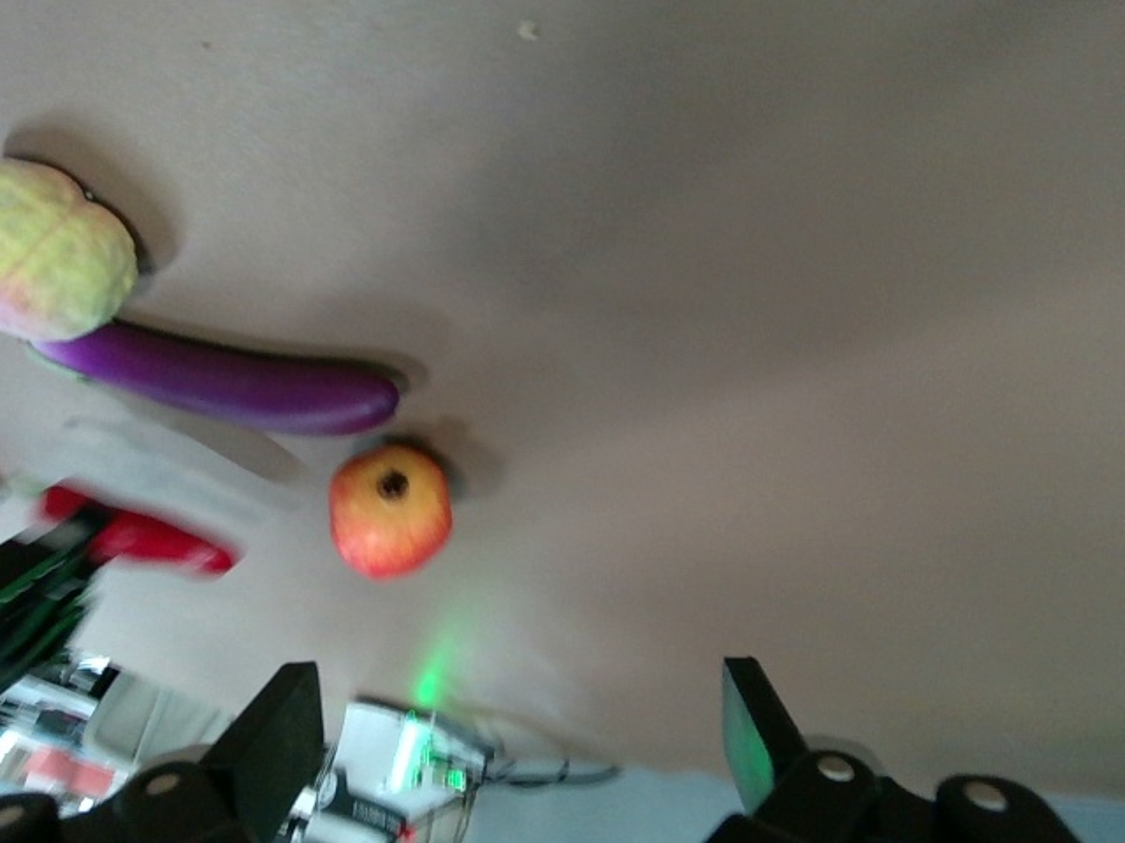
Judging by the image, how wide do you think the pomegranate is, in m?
~0.068 m.
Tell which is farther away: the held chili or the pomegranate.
The held chili.
